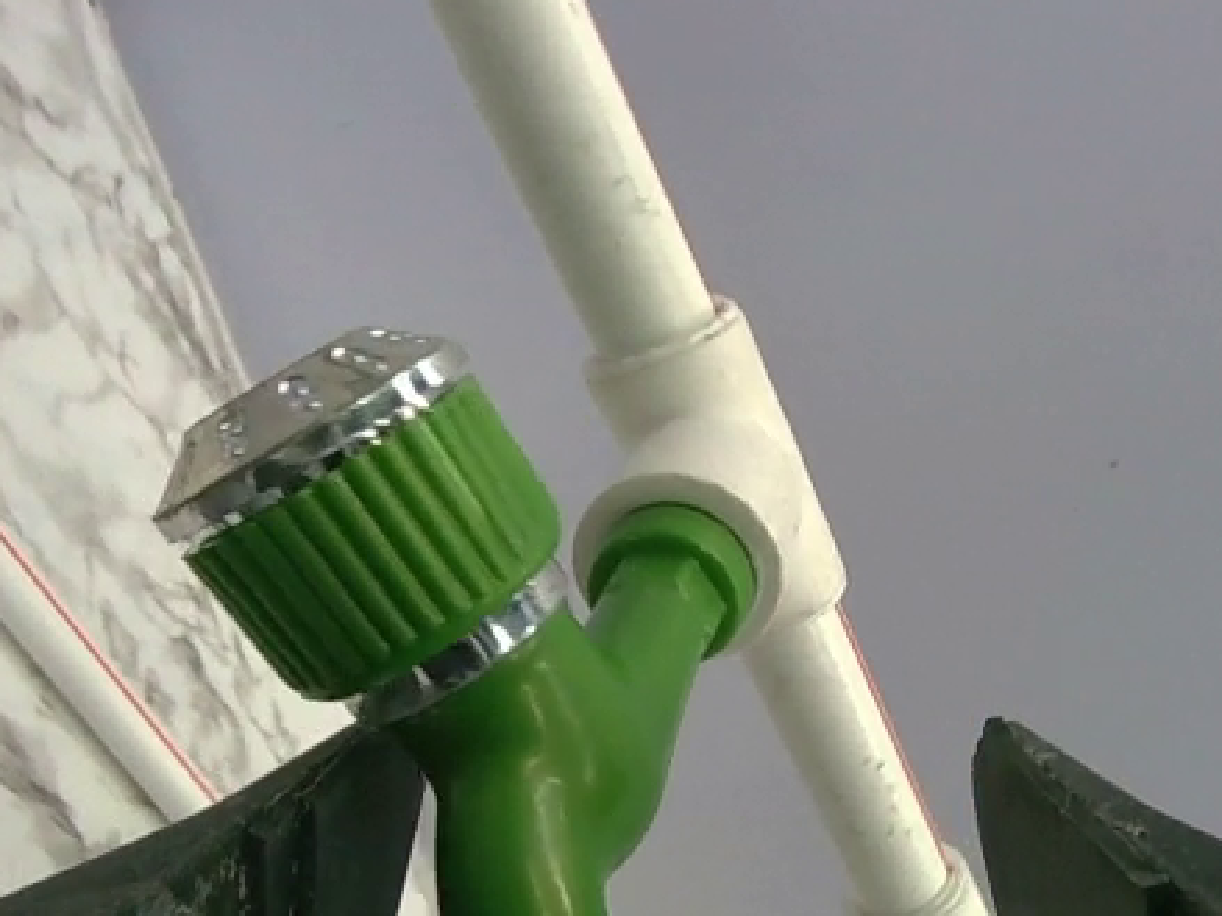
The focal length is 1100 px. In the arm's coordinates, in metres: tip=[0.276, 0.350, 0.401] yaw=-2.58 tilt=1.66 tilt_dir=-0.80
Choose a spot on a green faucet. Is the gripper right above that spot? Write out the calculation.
Green faucet: pixel (354, 508)
Going straight down, the gripper lands at: (677, 747)
Error right in the image ~ -0.056 m
Error up in the image ~ -0.014 m, after correcting for the viewing angle (in raw pixels, the point is above the landing spot)
Image right, in the arm's axes = (cos(yaw), sin(yaw)) = (cos(-2.58), sin(-2.58)) = (-0.846, -0.533)
Image up, in the arm's axes = (-sin(yaw), cos(yaw)) = (0.533, -0.846)
Move = error right * image right + error up * image up = -0.056 * (-0.846, -0.533) + (-0.014) * (0.533, -0.846) = (0.040, 0.042) m
Goal = tip + move = (0.276, 0.350) + (0.040, 0.042) = (0.316, 0.392) m
Distance to move = sqrt(0.040**2 + 0.042**2) = 0.058 m
Lined up (within 0.02 m)? 0.058 >= 0.02, so no
